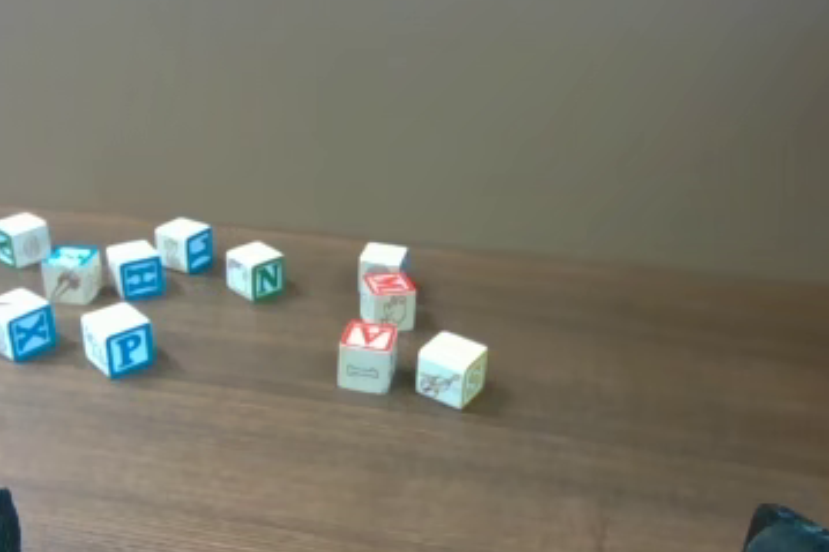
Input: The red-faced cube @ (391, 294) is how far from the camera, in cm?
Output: Its depth is about 49cm.
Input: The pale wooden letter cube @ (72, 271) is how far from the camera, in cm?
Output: Its depth is about 51cm.
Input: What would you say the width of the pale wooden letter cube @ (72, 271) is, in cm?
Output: Approximately 4cm.
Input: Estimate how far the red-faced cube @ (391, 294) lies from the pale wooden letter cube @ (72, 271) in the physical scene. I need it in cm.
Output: Estimated: 22cm.
